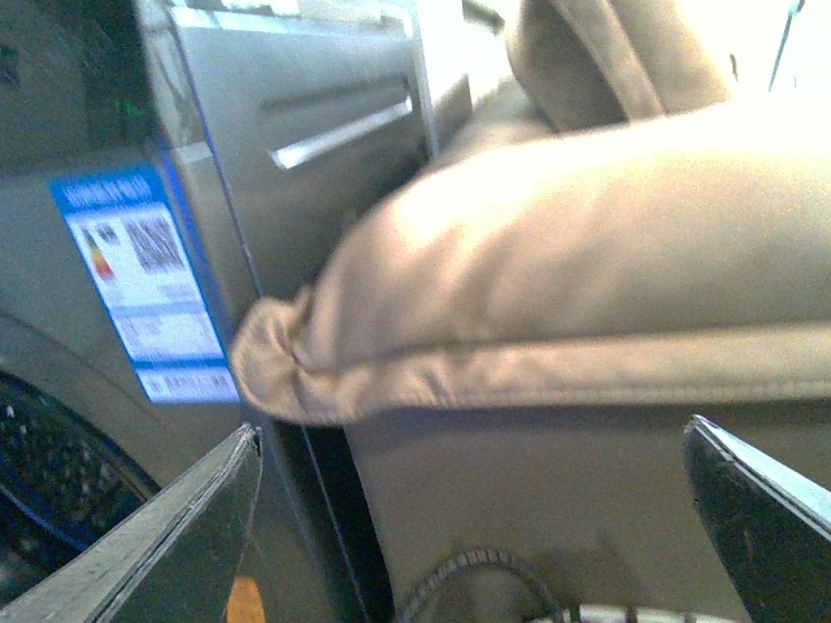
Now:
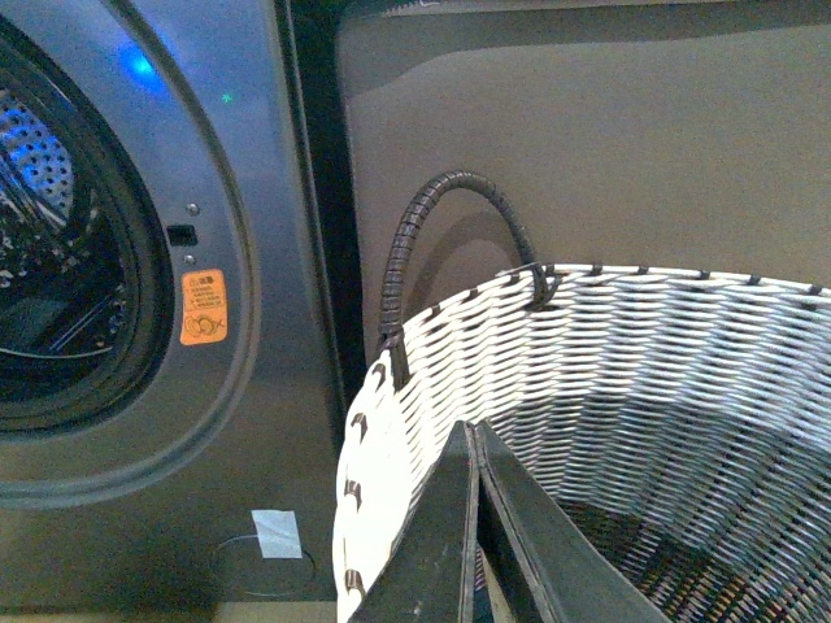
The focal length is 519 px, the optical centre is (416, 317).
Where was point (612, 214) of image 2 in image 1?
[647, 573]
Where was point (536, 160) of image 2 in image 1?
[551, 523]
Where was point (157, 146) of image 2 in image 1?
hidden
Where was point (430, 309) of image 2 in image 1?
out of view
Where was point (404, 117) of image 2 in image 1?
[409, 479]
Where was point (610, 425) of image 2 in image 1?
out of view
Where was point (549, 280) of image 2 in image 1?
out of view
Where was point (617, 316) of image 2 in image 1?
out of view
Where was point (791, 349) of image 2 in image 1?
out of view
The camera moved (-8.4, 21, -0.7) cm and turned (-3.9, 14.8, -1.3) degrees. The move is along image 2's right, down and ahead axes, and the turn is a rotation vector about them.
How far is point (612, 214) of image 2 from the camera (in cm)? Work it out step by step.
Same point in image 1: (647, 573)
Lens distortion: small
With the camera's turn undone = (647, 573) rotated by (3.9, -14.8, 1.3) degrees = (491, 517)
Disparity in y = 517 - 214 = 303 px
Pixels from centre = 517 - 317 = 200 px
Depth = (focal length * move down - pixels from centre * move ahead) / disparity = (519 * 21 - 200 * (-0.7)) / 303 = (10899 - (-140)) / 303 = 11039 / 303 = 36.4 cm
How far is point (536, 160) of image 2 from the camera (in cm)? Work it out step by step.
Same point in image 1: (551, 523)
Lens distortion: small
With the camera's turn undone = (551, 523) rotated by (3.9, -14.8, 1.3) degrees = (408, 479)
Disparity in y = 479 - 160 = 319 px
Pixels from centre = 479 - 317 = 162 px
Depth = (focal length * move down - pixels from centre * move ahead) / disparity = (519 * 21 - 162 * (-0.7)) / 319 = (10899 - (-113.4)) / 319 = 11012.4 / 319 = 34.5 cm
